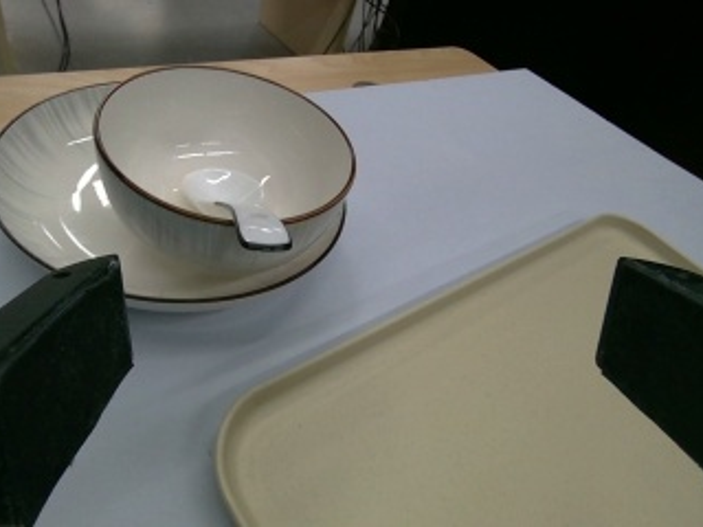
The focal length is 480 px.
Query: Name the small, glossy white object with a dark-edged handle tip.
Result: It is a white spoon.
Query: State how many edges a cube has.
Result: 12 edges
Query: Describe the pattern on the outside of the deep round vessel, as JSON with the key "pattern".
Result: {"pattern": "soft grey vertical streaks"}
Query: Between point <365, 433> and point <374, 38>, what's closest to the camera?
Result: Point <365, 433>.
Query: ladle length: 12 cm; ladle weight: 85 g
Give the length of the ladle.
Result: 12 cm
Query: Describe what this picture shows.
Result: A bowl holding a white spoon sits in a wider dish beside a beige tray on a white-covered table, with two dark gripper fingers at the sides.
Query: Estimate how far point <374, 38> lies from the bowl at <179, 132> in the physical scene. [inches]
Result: Roughly 62.8 inches.
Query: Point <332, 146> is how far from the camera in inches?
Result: Roughly 9.3 inches.
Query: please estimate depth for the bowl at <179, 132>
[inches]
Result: Roughly 9.4 inches.
